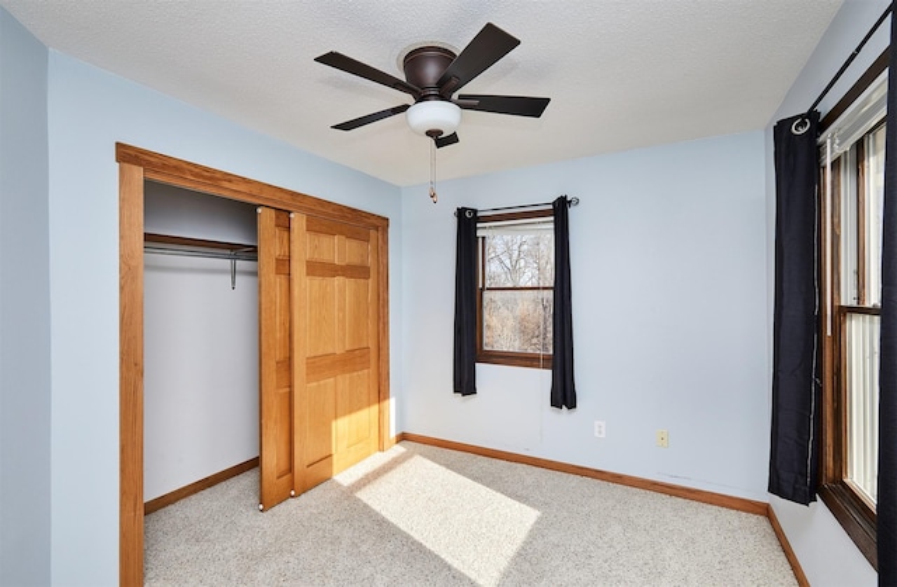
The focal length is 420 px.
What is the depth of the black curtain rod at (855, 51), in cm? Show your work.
Opposite edges: (893, 4), (808, 114)
Physical span ≈ 46.7 cm
Apparent span = √((893 - 808)² + (114 - 4)²) = 139 px
Distance from the camera = focal length × physical span / apparent span = 420 × 46.7 / 139 = 141.1 cm
